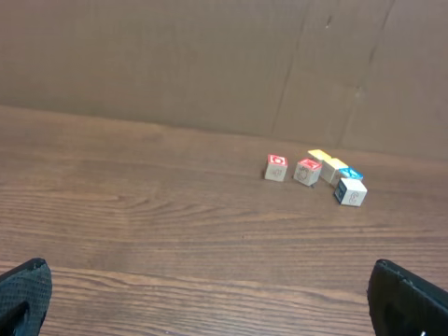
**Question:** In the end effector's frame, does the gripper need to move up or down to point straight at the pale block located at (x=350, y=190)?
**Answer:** down

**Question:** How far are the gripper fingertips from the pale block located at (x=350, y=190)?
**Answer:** around 40.0 cm

